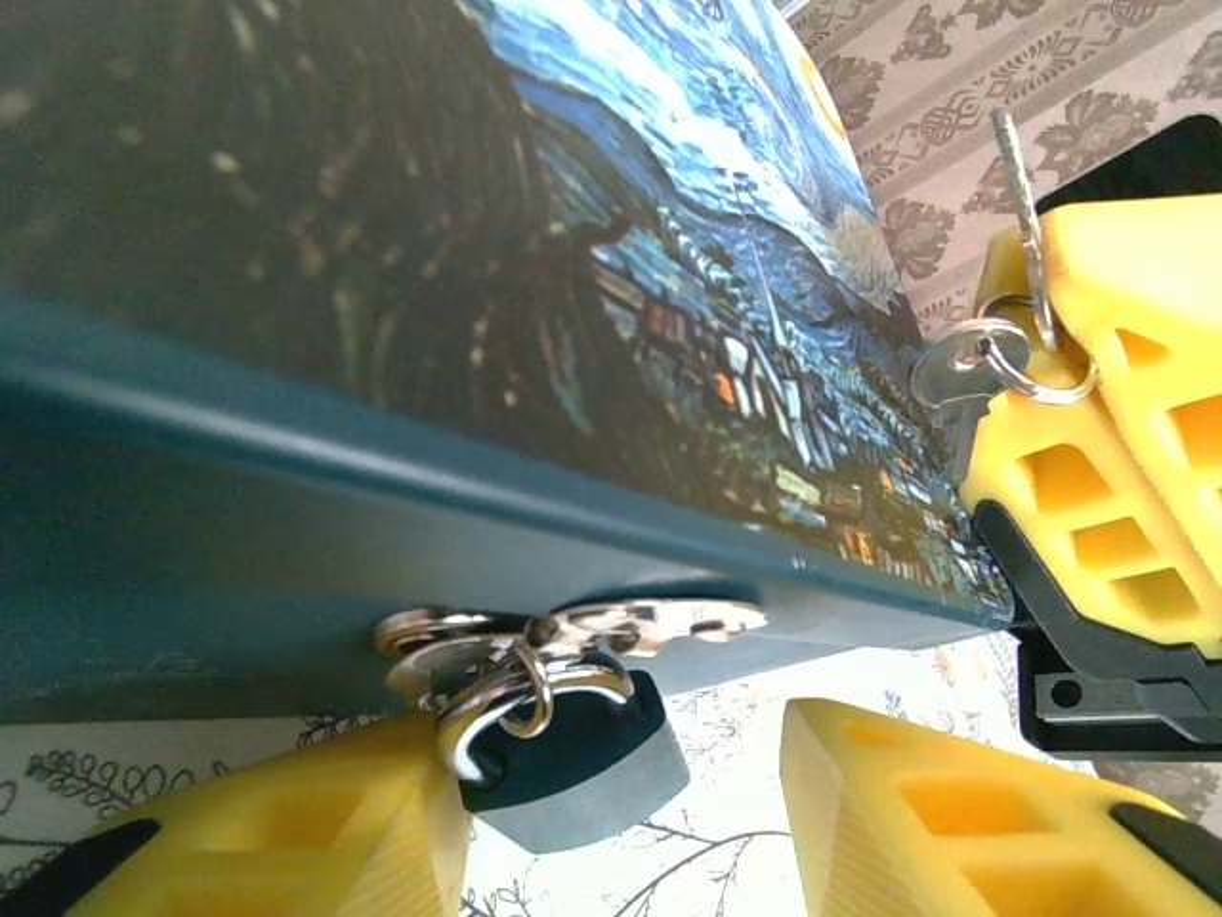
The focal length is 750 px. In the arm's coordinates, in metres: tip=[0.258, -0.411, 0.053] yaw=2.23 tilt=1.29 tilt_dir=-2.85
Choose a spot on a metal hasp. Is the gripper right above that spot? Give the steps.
Metal hasp: at (659, 621)
Spot straight below the gripper: (631, 731)
Gap right in the picture: about -0.026 m, after correcting for the viewing angle (in raw pixels, the point is right of the landing spot)
Gap up in the picture: about -0.001 m
Picture right, in the arm's axes = (cos(yaw), sin(yaw)) = (cos(2.23), sin(2.23)) = (-0.612, 0.790)
Picture up, in the arm's axes = (-sin(yaw), cos(yaw)) = (-0.790, -0.612)
Move = gap right * picture right + gap up * picture up = -0.026 * (-0.612, 0.790) + (-0.001) * (-0.790, -0.612) = (0.017, -0.020) m
New position = tip + move = (0.258, -0.411) + (0.017, -0.020) = (0.275, -0.431) m
Distance to move = sqrt(0.017^2 + (-0.020)^2) = 0.026 m
Lined up (within 0.02 m)? 0.026 >= 0.02, so no
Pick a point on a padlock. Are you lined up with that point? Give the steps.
Padlock: at (573, 765)
Spot straight below the gripper: (631, 731)
Gap right in the picture: about -0.015 m
Gap up in the picture: about -0.008 m
Picture right, in the arm's axes = (cos(yaw), sin(yaw)) = (cos(2.23), sin(2.23)) = (-0.612, 0.790)
Picture up, in the arm's axes = (-sin(yaw), cos(yaw)) = (-0.790, -0.612)
Move = gap right * picture right + gap up * picture up = -0.015 * (-0.612, 0.790) + (-0.008) * (-0.790, -0.612) = (0.015, -0.007) m
New position = tip + move = (0.258, -0.411) + (0.015, -0.007) = (0.273, -0.418) m
Distance to move = sqrt(0.015^2 + (-0.007)^2) = 0.017 m
Lined up (within 0.02 m)? 0.017 < 0.02, so yes
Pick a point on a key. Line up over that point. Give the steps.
Key: at (1022, 211)
Spot straight below the gripper: (631, 731)
Gap right in the picture: about -0.001 m
Gap up in the picture: about 0.049 m
Picture right, in the arm's axes = (cos(yaw), sin(yaw)) = (cos(2.23), sin(2.23)) = (-0.612, 0.790)
Picture up, in the arm's axes = (-sin(yaw), cos(yaw)) = (-0.790, -0.612)
Move = gap right * picture right + gap up * picture up = -0.001 * (-0.612, 0.790) + 0.049 * (-0.790, -0.612) = (-0.038, -0.031) m
New position = tip + move = (0.258, -0.411) + (-0.038, -0.031) = (0.220, -0.442) m
Distance to move = sqrt((-0.038)^2 + (-0.031)^2) = 0.049 m
Lined up before the move (within 0.02 m)? 0.049 >= 0.02, so no
